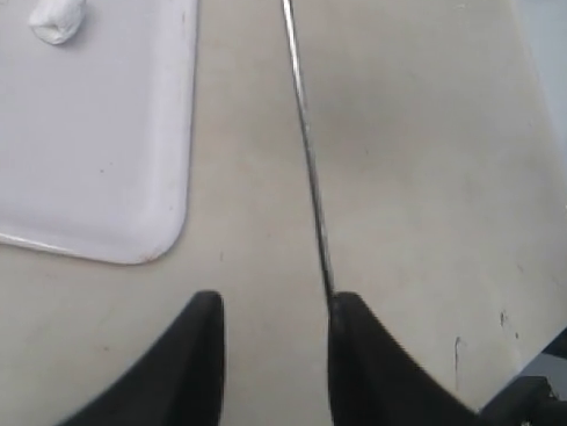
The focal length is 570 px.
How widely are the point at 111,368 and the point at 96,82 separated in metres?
0.13

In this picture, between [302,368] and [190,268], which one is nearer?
[190,268]

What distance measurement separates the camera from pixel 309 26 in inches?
16.30

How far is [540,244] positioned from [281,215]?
1.513 ft

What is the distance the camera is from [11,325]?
8.37 inches

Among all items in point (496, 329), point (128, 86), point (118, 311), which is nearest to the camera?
point (118, 311)

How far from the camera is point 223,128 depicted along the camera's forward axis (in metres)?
0.32

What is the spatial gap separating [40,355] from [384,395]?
0.577 ft

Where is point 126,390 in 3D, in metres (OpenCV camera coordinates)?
(-0.021, 0.024, 0.079)

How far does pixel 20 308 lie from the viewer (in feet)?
0.71

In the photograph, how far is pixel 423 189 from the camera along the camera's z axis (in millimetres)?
493

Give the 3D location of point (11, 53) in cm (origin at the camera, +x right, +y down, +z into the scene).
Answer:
(-11.3, -6.6, 23.3)

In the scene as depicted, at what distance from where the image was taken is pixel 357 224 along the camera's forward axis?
1.322ft

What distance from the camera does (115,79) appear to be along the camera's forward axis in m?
0.27

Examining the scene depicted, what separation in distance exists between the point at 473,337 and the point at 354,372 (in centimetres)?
44.1

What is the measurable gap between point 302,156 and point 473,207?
0.26 m

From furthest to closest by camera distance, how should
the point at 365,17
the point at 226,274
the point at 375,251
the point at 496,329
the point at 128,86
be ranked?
the point at 496,329 → the point at 365,17 → the point at 375,251 → the point at 226,274 → the point at 128,86

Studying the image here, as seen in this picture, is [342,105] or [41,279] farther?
[342,105]

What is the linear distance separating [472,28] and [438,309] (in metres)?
0.39

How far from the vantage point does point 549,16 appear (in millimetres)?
1000

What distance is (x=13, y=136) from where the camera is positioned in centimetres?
22.7

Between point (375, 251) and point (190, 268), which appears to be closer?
point (190, 268)

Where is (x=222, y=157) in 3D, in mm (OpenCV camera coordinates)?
(-34, -31, 315)
